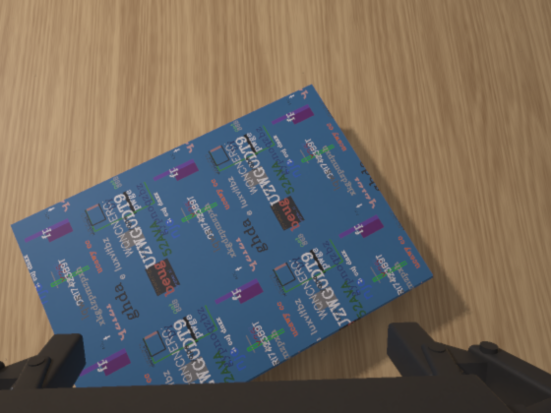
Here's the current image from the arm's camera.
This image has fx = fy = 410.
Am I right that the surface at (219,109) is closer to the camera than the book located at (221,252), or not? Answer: no
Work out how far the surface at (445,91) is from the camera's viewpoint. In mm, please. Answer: 276 millimetres
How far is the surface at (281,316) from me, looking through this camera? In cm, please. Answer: 19.8 centimetres
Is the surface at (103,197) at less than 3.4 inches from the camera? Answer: no
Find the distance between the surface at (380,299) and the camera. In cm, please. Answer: 20.7 centimetres
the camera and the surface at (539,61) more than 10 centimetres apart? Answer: yes
